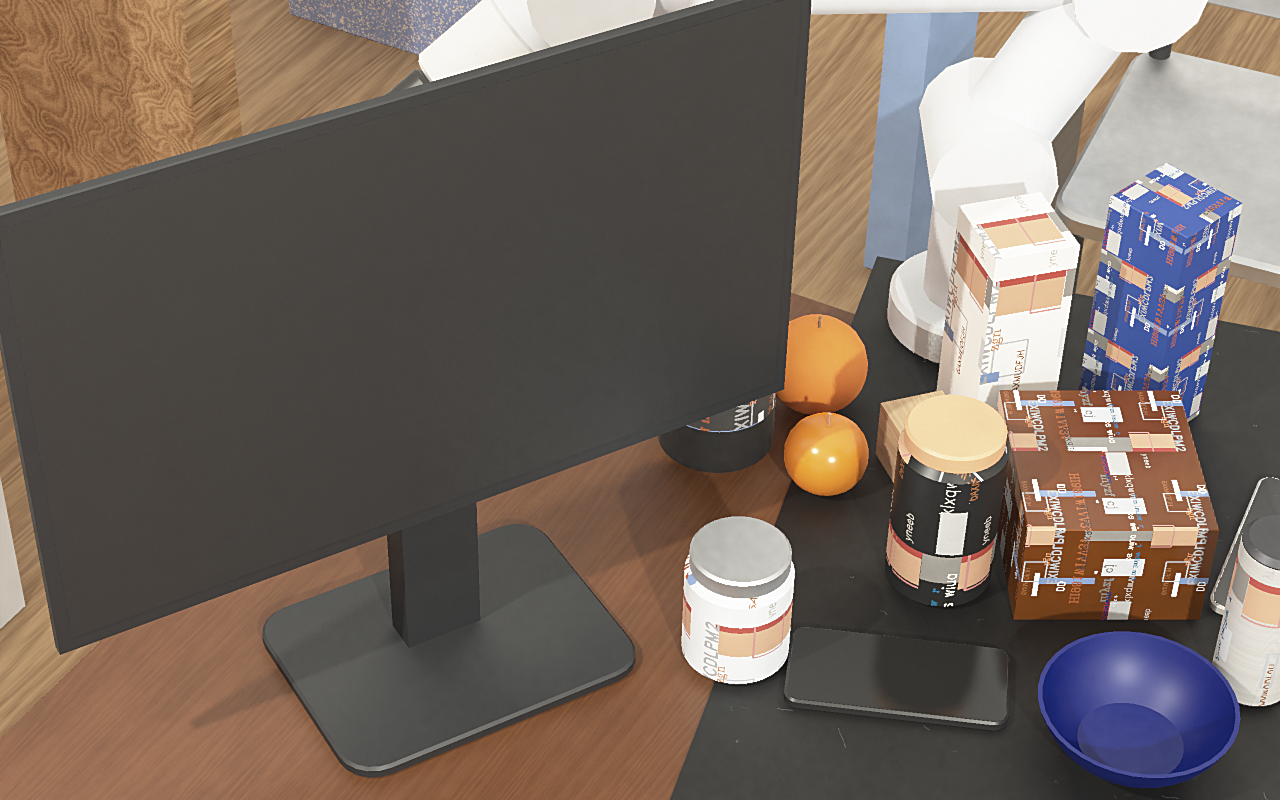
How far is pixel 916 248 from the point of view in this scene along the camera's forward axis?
142.23 inches

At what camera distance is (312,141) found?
4.586 ft

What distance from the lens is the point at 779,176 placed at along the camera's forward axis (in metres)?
1.61

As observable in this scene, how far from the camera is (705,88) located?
1.53 meters

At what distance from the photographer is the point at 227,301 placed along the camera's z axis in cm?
143.2

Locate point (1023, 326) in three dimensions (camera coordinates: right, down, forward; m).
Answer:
(0.276, -0.053, 1.793)

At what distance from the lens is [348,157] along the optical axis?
1417 mm

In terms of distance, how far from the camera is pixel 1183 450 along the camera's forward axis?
1.75 metres

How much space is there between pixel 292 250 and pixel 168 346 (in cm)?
9.0

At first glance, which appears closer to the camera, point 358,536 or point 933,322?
point 358,536

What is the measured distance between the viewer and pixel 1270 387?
6.383ft

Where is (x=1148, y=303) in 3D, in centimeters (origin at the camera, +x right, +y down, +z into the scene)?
(37.0, -7.0, 181.3)

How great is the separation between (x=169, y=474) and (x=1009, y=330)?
0.63 m

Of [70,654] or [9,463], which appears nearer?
[70,654]

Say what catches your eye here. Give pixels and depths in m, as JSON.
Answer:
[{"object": "box", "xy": [1103, 507], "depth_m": 1.705}]

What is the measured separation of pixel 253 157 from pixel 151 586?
301mm

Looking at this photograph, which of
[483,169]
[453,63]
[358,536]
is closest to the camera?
[483,169]

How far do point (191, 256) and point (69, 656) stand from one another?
1.70 meters
